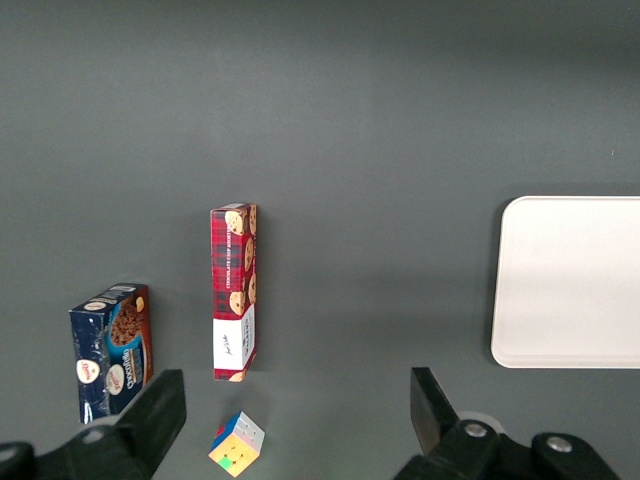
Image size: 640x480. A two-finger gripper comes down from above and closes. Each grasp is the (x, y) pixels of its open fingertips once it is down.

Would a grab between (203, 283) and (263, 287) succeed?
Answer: Yes

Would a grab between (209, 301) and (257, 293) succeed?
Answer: Yes

